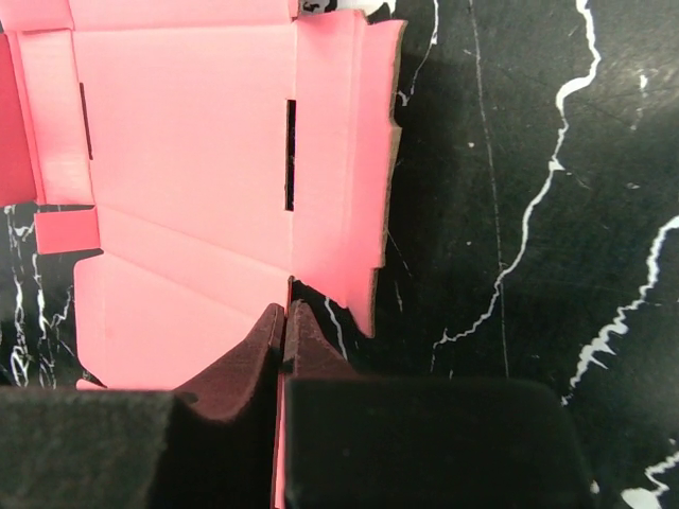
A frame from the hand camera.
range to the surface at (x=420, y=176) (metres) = 0.13
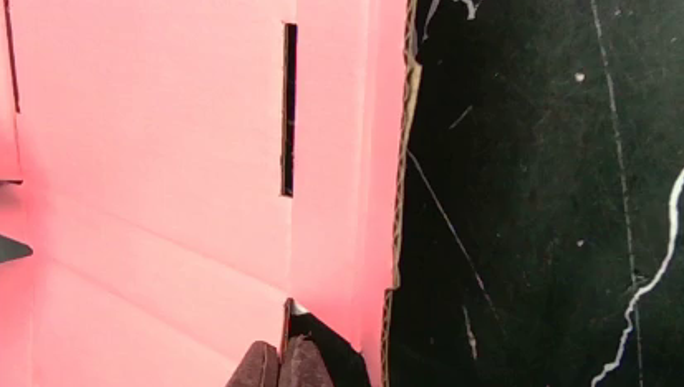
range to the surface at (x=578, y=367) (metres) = 0.12
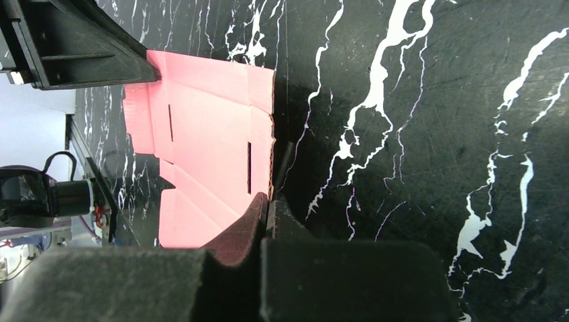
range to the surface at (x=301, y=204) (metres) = 0.17
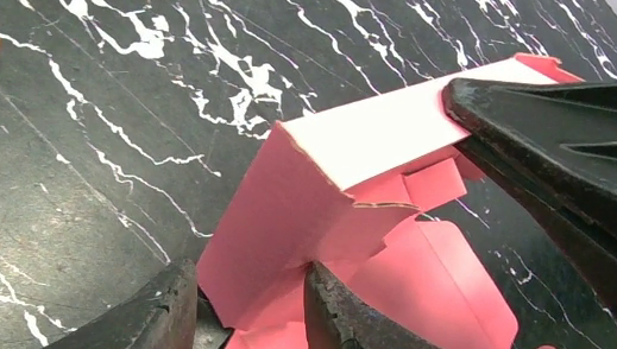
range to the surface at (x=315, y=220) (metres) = 0.13
